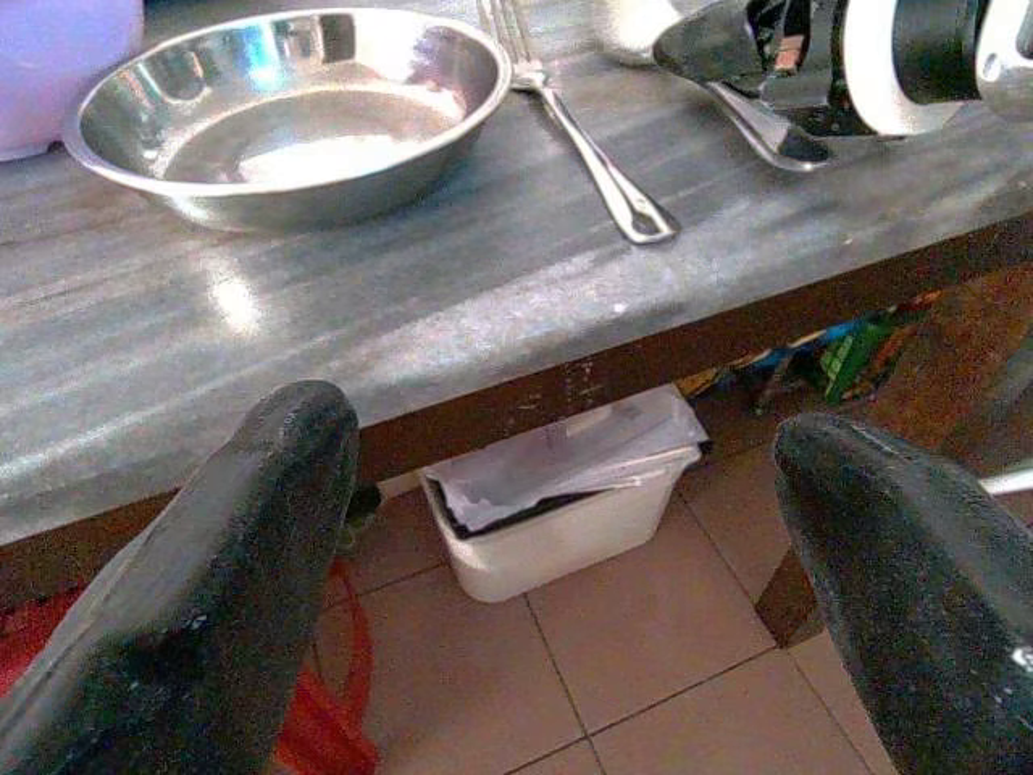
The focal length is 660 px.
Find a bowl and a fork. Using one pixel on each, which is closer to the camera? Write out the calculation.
Bowl: pixel (296, 120), depth ≈ 26.5 cm
Fork: pixel (643, 222), depth ≈ 21.4 cm
Depths: 21.4 < 26.5
Closer to the camera: fork
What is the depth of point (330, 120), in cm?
26.5
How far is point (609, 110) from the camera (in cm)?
26.6
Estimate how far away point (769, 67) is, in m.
0.215
